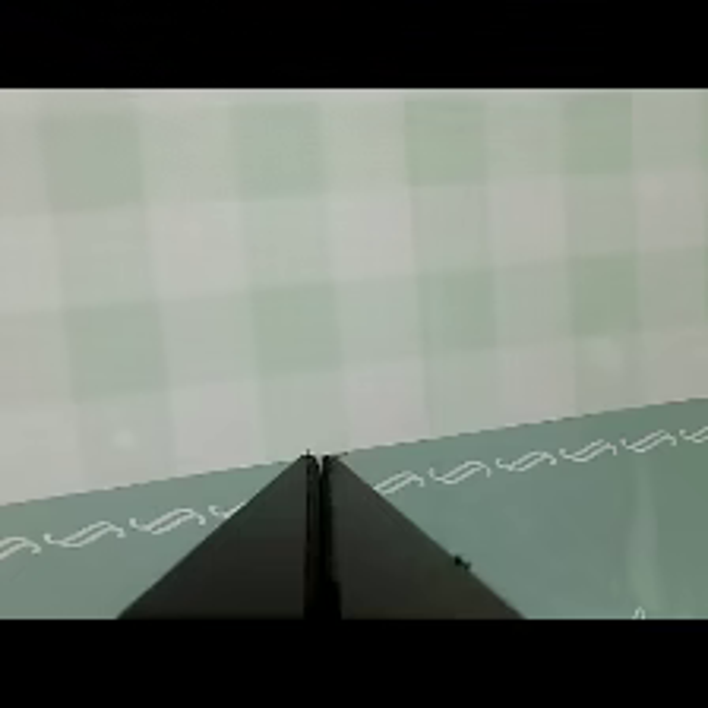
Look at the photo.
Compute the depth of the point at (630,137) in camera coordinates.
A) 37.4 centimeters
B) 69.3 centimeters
A)
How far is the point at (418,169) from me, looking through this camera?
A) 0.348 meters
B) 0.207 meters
A)
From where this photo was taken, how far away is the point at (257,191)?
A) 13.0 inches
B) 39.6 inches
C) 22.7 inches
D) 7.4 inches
A)
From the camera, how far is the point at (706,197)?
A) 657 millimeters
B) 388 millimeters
B)
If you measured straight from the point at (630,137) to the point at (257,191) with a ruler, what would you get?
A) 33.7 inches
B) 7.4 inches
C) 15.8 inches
B)
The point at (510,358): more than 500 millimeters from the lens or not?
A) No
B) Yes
A)
